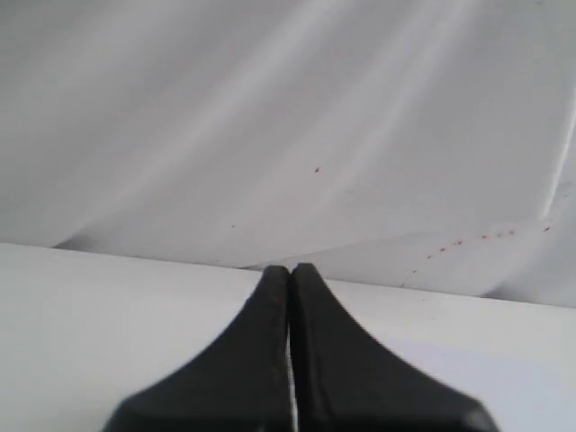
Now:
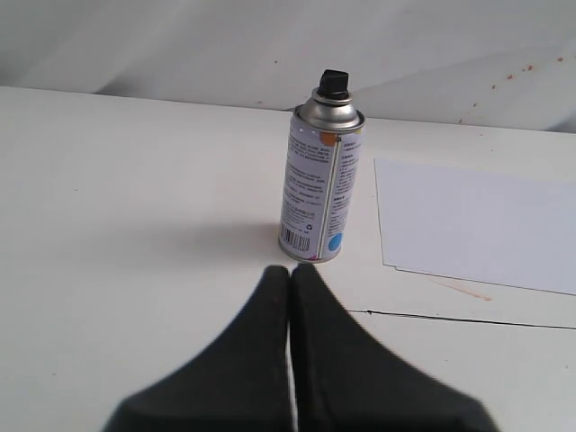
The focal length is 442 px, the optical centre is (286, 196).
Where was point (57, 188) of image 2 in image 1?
out of view
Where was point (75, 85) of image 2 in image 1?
[35, 239]
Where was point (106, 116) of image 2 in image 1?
[62, 273]
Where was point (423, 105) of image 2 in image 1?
[368, 269]
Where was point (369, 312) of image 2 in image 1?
out of view
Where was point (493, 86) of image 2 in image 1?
[429, 257]
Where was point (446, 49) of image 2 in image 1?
[386, 224]
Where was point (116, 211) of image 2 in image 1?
[58, 390]
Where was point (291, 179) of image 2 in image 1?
hidden
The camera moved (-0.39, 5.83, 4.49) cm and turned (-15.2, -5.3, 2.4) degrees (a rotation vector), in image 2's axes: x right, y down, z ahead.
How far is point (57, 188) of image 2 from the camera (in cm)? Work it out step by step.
Match in image 1: out of view, so can't triangulate
Estimated depth ≈ 46.3 cm
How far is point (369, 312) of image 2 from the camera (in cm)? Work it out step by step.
Match in image 1: out of view, so can't triangulate
Estimated depth ≈ 35.7 cm
